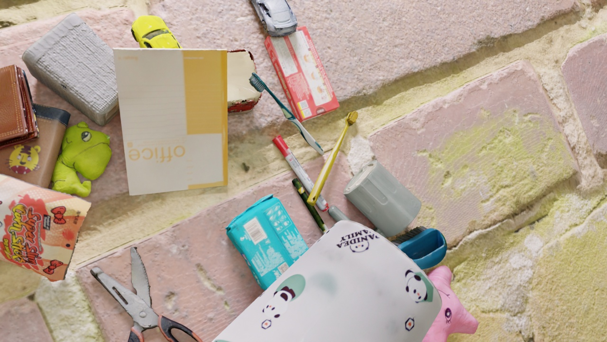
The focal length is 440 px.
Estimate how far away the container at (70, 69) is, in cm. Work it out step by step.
Opposite edges: (43, 35), (118, 110)
Real span ≈ 14.4 cm
Span in pixels = √((118 - 43)² + (110 - 35)²) = 106 px
Distance from the camera = focal length · real span / span in pixels = 440 · 14.4 / 106 = 59.8 cm
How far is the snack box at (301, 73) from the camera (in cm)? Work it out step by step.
Opposite edges: (286, 35), (319, 115)
Real span ≈ 14.6 cm
Span in pixels = √((319 - 286)² + (115 - 35)²) = 87 px
Distance from the camera = focal length · real span / span in pixels = 440 · 14.6 / 87 = 73.8 cm
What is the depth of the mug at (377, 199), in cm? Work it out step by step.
Opposite edges: (355, 173), (408, 226)
Real span ≈ 12.3 cm
Span in pixels = √((408 - 355)² + (226 - 173)²) = 75 px
Distance from the camera = focal length · real span / span in pixels = 440 · 12.3 / 75 = 72.2 cm
